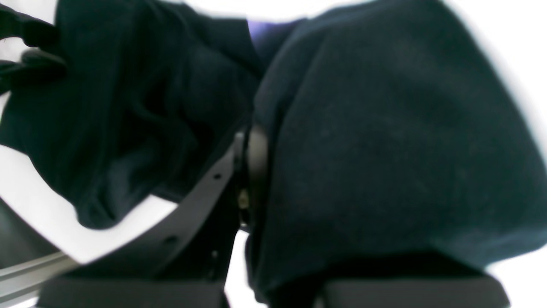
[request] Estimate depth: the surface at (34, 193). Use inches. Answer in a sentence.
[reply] The depth of the surface at (34, 193) is 11.3 inches.
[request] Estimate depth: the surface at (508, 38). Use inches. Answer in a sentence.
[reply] The depth of the surface at (508, 38) is 8.1 inches.
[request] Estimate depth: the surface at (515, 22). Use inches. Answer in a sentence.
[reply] The depth of the surface at (515, 22) is 8.1 inches.
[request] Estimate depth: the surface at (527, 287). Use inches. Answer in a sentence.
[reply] The depth of the surface at (527, 287) is 7.9 inches.
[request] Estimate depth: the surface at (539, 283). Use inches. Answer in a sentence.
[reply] The depth of the surface at (539, 283) is 7.9 inches.
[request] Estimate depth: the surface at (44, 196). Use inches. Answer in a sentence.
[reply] The depth of the surface at (44, 196) is 11.2 inches.
